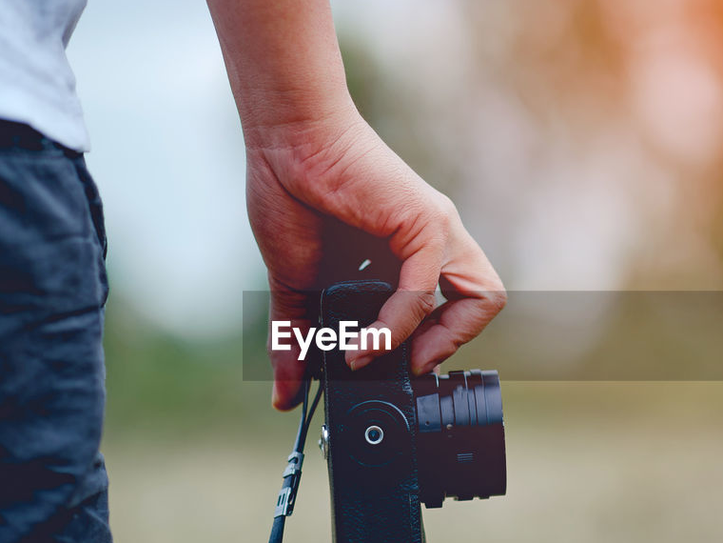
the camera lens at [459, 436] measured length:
2.0 inches
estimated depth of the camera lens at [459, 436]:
16.8 inches
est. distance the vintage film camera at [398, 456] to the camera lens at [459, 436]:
1.2 inches
